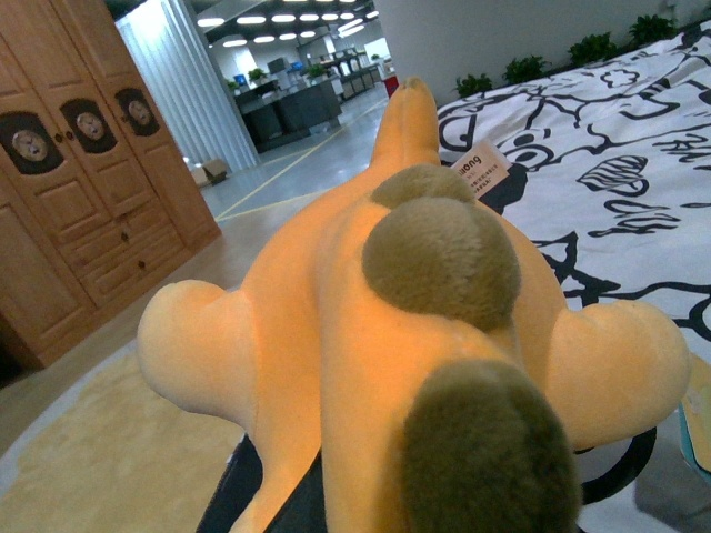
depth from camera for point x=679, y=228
39.3 cm
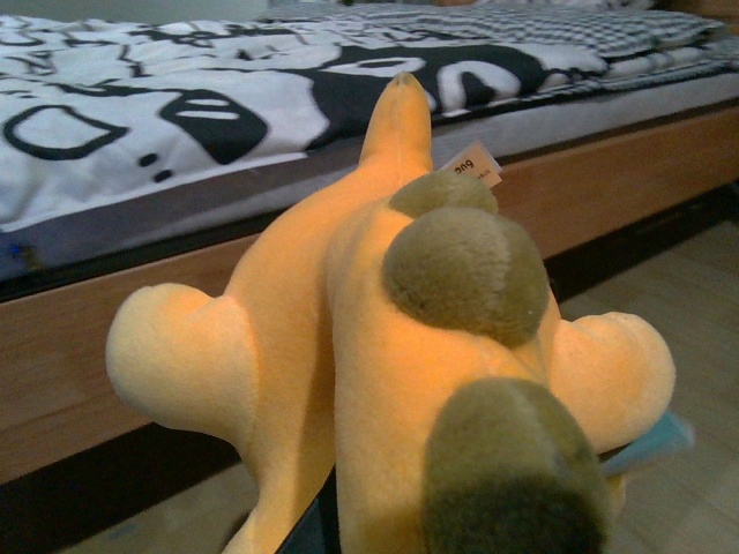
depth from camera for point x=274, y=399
12.0 cm
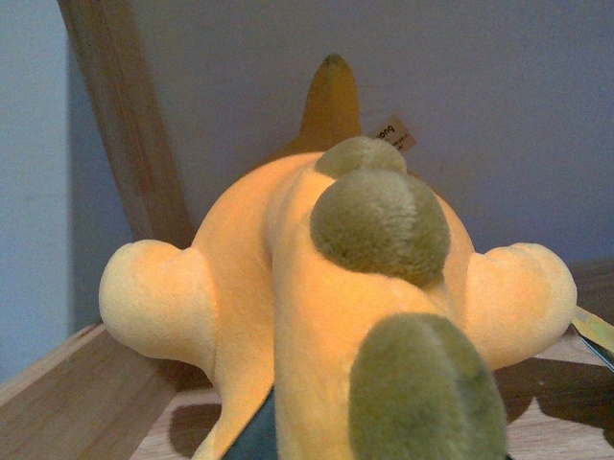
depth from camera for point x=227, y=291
11.9 cm
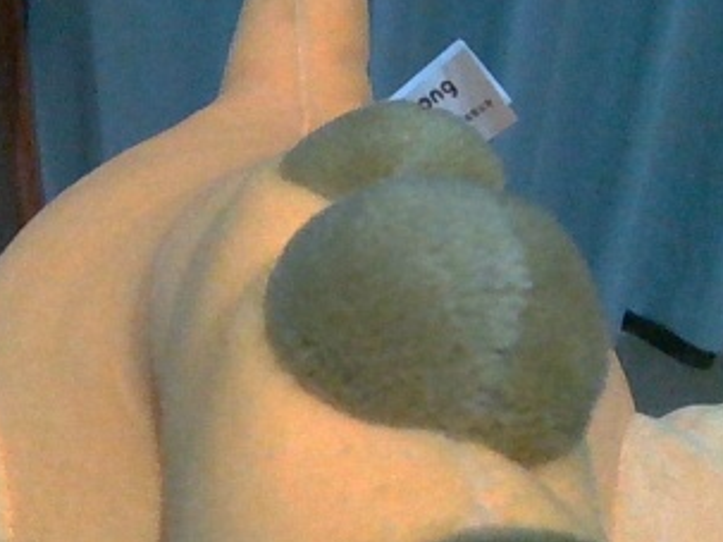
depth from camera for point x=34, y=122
93.3 cm
